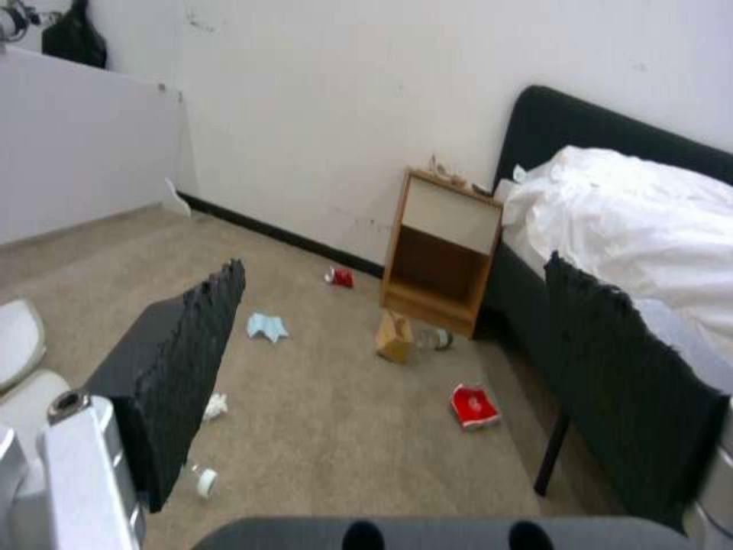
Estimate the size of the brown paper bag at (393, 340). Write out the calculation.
Actual size: about 15.5 cm
Opposite edges: (388, 359), (401, 315)
Apparent size = sqrt((401 - 388)^2 + (359 - 315)^2) = 46 px
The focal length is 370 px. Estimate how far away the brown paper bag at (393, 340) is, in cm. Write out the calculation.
Distance = focal length * actual size / apparent size = 370 * 15.5 / 46 = 124.7 cm
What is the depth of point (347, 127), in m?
1.710
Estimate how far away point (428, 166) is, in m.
1.716
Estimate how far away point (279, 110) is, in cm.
171.7
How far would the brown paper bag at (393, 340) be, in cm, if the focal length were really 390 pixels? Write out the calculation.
Distance = focal length * actual size / apparent size = 390 * 15.5 / 46 = 131.4 cm
